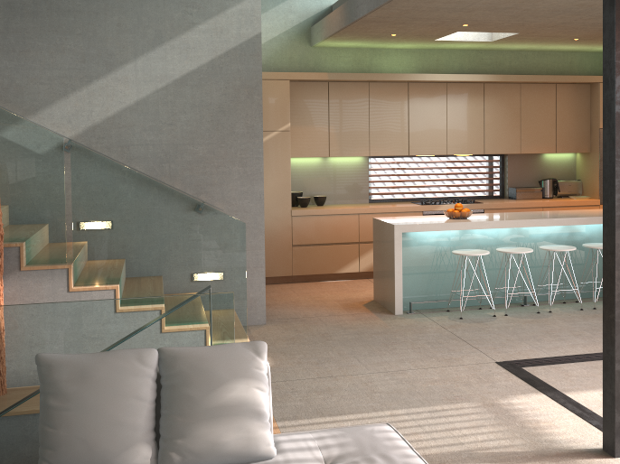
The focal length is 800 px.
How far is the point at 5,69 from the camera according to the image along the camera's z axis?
7051 millimetres

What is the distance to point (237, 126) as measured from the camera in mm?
7479

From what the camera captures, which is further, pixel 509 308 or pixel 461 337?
pixel 509 308

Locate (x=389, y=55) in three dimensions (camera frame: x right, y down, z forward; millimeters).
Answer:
(1056, -2337, 10391)

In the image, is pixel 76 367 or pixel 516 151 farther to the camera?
pixel 516 151

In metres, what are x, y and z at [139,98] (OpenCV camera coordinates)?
(-1.54, -1.21, 7.29)

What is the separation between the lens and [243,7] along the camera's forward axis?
7368mm

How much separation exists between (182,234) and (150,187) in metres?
0.43

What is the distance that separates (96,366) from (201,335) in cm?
81

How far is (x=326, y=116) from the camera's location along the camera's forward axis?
9.92m

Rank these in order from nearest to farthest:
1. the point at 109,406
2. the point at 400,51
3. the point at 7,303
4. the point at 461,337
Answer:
the point at 109,406 → the point at 7,303 → the point at 461,337 → the point at 400,51

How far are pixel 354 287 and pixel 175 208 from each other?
379 centimetres

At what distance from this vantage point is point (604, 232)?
431cm

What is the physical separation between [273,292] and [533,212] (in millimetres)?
3102

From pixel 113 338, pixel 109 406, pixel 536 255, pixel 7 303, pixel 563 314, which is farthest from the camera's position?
pixel 536 255

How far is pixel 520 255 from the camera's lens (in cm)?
802

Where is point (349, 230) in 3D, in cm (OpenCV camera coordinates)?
(49, -2, 991)

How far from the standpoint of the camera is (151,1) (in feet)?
23.6

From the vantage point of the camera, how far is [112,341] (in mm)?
4060

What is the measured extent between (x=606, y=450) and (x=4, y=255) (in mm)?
4205

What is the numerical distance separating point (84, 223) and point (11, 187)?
0.57 m

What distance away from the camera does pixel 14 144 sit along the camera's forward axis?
588 cm

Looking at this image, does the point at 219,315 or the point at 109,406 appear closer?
the point at 109,406
